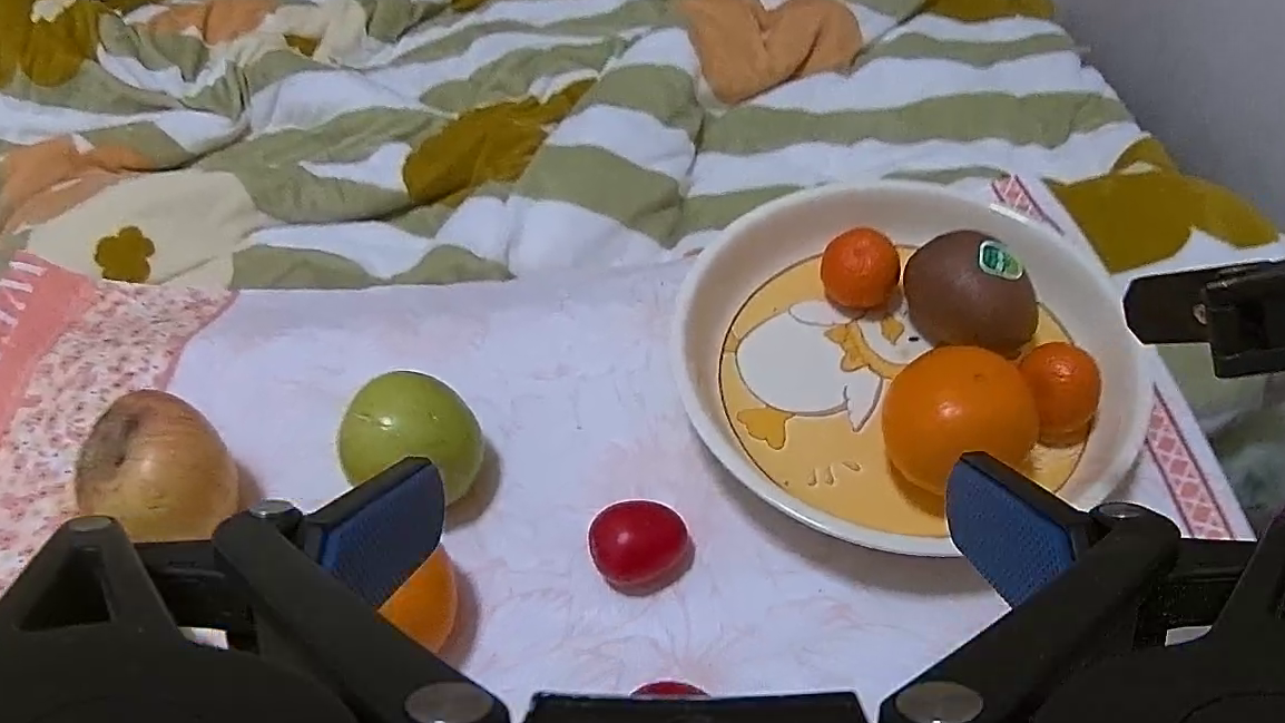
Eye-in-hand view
Would a rightward swipe starting at the yellow-red apple, as seen by the camera, head toward the red tomato at 639,540?
Answer: yes
Sweeping your eyes across from the right edge, would the yellow-red apple be seen after or before the midpoint?
Answer: after
